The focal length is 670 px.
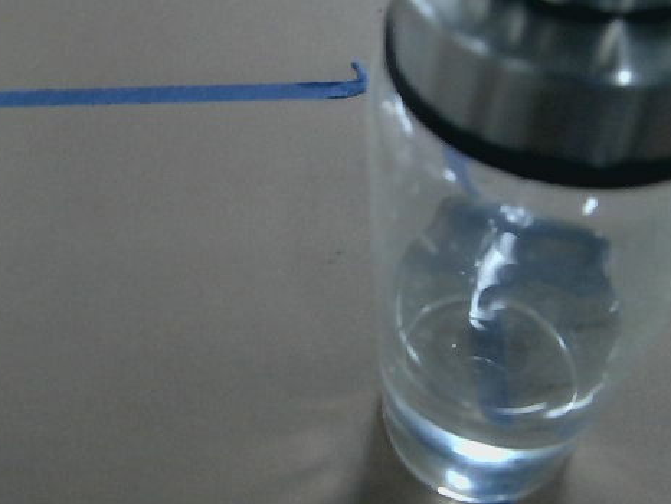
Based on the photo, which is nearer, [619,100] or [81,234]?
[619,100]

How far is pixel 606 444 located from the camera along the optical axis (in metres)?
0.21

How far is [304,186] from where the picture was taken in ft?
0.88

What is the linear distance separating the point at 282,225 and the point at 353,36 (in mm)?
110

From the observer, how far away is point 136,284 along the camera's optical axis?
250 millimetres

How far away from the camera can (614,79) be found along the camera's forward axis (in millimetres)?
159

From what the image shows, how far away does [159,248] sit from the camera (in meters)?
0.26

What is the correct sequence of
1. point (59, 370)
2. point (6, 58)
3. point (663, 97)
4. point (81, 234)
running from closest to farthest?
point (663, 97) → point (59, 370) → point (81, 234) → point (6, 58)

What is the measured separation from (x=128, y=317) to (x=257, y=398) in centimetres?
5.8

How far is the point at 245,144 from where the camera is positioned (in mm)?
281

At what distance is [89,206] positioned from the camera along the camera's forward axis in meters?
0.27

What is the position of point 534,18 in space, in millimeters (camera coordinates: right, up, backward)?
(46, 54, -152)

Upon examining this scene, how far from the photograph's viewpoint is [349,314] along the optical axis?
23.8 centimetres

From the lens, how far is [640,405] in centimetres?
21.7

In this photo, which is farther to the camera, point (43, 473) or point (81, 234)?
point (81, 234)

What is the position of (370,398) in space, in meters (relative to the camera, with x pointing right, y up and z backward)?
(0.012, -0.048, -0.223)

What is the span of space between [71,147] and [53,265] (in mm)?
59

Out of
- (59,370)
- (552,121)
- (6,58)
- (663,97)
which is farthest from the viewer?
(6,58)

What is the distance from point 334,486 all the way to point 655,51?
15.6 centimetres

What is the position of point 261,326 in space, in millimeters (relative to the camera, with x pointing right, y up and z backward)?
(-26, -26, -238)

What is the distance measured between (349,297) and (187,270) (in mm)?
62

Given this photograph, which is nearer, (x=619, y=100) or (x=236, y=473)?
(x=619, y=100)

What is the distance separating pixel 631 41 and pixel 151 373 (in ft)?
0.59
